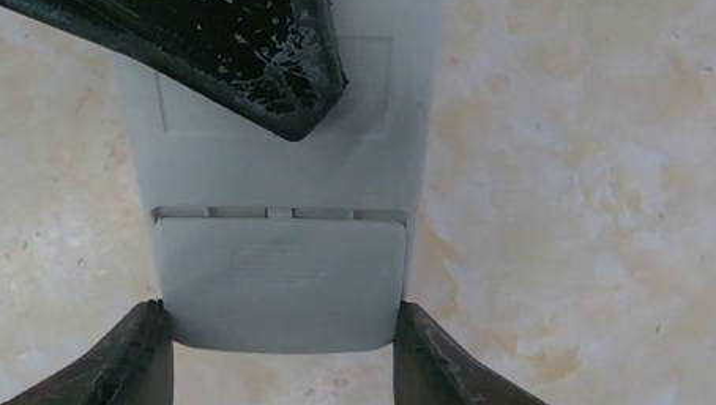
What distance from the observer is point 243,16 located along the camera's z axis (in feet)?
0.299

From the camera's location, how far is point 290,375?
27.4cm

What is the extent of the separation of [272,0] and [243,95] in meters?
0.015

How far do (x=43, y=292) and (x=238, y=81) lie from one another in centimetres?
19.9

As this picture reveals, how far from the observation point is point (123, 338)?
0.368 feet

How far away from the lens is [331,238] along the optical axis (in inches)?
4.88

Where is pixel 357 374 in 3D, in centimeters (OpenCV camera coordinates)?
(-0.1, 7.0, 27.9)

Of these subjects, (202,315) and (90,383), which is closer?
(90,383)

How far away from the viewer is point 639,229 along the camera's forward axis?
0.981 ft

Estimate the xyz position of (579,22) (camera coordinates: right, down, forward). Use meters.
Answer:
(0.091, -0.075, 0.293)

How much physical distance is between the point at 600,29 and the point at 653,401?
160 mm

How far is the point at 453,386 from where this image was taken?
0.312ft

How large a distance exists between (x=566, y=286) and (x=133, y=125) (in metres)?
0.226

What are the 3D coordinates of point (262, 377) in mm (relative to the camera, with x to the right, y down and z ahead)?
(-39, 71, 272)

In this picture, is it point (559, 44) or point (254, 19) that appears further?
point (559, 44)

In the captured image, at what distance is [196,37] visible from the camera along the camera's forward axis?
0.092 m

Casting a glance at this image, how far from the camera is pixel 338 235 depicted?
0.124 meters

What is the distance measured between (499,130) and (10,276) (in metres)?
0.205

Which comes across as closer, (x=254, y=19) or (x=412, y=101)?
(x=254, y=19)

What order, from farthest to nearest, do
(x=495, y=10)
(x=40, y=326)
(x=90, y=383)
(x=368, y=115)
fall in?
1. (x=495, y=10)
2. (x=40, y=326)
3. (x=368, y=115)
4. (x=90, y=383)

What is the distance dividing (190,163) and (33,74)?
0.177 meters

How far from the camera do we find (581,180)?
11.58 inches

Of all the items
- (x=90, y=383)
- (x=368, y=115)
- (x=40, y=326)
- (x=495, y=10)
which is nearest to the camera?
(x=90, y=383)
